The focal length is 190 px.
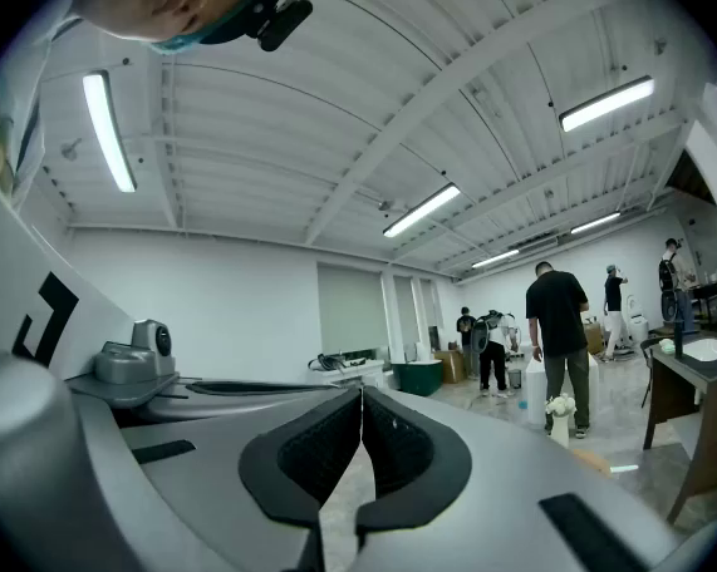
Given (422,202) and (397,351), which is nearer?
(422,202)

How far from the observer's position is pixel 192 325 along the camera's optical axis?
6.469ft

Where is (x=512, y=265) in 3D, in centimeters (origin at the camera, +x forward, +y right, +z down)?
(425.0, 414.0, -61.1)

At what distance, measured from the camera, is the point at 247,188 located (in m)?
1.95

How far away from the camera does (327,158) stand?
5.780 feet

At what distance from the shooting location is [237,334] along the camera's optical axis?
225.9cm

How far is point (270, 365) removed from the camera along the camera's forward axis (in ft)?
7.73

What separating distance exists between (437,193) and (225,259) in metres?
2.92

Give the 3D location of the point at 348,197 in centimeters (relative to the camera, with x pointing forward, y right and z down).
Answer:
(204.7, -11.5, -100.2)

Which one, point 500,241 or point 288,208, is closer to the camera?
point 288,208

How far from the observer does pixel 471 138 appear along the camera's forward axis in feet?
4.99

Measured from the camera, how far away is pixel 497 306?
4705 millimetres

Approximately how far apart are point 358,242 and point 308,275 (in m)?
1.17

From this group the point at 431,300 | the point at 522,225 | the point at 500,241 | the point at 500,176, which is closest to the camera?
the point at 500,176

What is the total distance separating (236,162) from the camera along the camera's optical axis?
5.168 ft

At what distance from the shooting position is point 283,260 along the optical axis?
2916 mm

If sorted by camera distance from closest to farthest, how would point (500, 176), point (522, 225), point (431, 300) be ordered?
point (500, 176)
point (522, 225)
point (431, 300)

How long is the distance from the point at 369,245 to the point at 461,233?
5.964ft

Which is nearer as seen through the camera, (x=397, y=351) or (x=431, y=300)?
(x=397, y=351)

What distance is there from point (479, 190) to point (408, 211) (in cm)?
115.8

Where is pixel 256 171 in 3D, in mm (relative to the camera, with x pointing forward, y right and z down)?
(1750, -1091, -1248)

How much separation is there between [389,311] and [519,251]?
3.70 metres

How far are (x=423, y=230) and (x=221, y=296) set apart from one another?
3.47m
